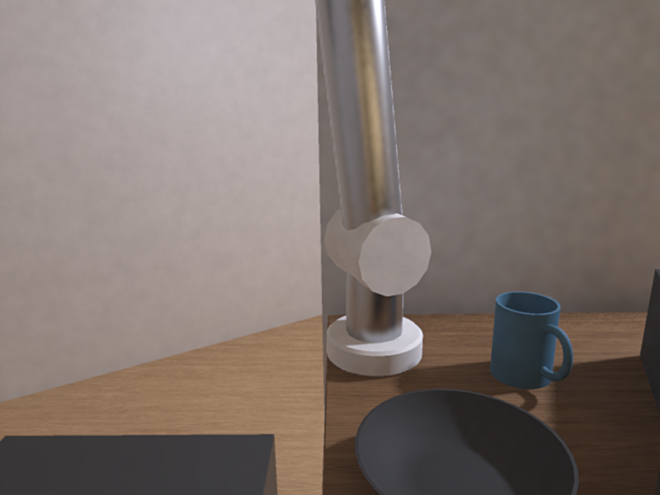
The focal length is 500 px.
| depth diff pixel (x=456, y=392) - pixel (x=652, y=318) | -4.0 inches |
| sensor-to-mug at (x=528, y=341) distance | 22.2 inches |
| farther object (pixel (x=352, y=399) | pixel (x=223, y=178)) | Pixel (x=223, y=178) |
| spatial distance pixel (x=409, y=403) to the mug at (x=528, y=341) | 6.6 inches |
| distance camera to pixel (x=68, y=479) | 51.8 inches |
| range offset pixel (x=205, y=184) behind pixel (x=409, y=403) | 74.7 inches |
